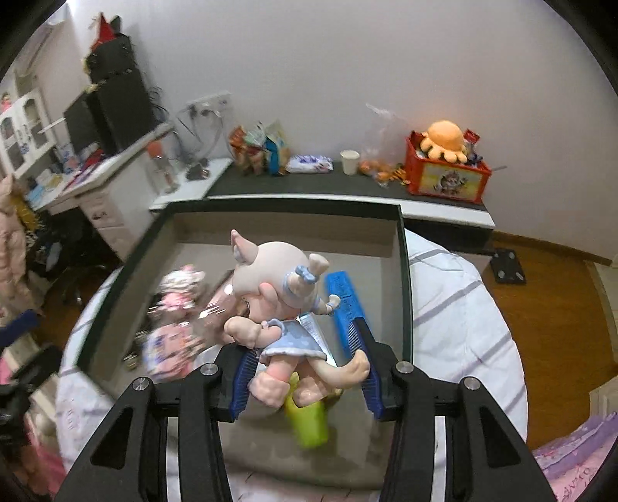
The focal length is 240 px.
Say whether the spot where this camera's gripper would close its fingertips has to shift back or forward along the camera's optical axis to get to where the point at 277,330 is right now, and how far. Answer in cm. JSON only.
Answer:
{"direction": "back", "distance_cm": 3.8}

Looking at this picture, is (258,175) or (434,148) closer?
(434,148)

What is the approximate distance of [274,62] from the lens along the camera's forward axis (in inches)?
27.65

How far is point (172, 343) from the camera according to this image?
0.587 ft

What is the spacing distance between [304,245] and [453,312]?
6.91 inches

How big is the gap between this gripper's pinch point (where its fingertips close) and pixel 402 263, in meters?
0.103

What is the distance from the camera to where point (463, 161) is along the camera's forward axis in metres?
0.678

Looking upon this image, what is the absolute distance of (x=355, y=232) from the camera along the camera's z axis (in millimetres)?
245

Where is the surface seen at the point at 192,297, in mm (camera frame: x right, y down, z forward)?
(-112, 33, 218)

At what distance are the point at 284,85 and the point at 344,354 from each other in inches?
40.06

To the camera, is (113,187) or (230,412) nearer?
(230,412)

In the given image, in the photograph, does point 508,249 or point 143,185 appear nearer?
point 143,185

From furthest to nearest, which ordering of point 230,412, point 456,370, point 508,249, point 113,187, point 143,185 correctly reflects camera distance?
point 508,249, point 143,185, point 113,187, point 456,370, point 230,412

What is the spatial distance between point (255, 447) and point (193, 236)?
0.858ft

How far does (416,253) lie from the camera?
24.6 cm

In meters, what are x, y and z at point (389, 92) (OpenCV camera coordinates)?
(0.334, -0.684, 0.718)

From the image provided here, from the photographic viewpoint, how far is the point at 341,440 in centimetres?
14.2

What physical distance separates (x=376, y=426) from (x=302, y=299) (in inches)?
5.18

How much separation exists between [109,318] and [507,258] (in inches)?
65.05

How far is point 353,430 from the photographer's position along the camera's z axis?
14.6 centimetres

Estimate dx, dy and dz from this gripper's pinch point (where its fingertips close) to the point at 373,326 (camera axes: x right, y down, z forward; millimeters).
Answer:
(60, 18, 71)

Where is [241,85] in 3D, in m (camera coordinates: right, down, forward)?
(-0.275, -0.780, 0.798)

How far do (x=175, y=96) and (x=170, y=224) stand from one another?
3.536ft

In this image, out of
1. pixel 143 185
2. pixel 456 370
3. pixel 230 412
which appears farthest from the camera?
pixel 143 185

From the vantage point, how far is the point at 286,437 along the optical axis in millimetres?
147

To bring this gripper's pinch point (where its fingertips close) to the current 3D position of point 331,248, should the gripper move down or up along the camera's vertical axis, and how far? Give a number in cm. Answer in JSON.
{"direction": "up", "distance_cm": 5.5}

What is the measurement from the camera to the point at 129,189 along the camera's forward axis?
0.795 metres
